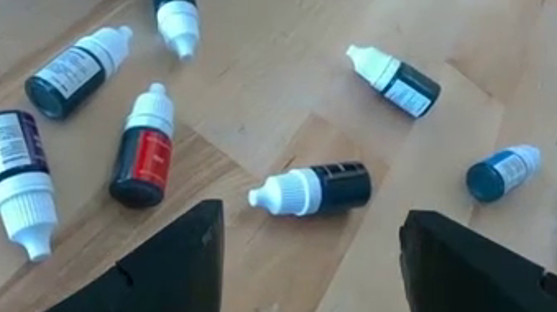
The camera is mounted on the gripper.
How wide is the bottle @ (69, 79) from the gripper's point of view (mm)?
18 mm

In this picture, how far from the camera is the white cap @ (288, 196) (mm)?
204 mm

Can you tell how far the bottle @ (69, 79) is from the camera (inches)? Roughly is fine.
8 in

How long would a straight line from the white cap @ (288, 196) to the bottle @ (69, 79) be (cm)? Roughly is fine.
9 cm

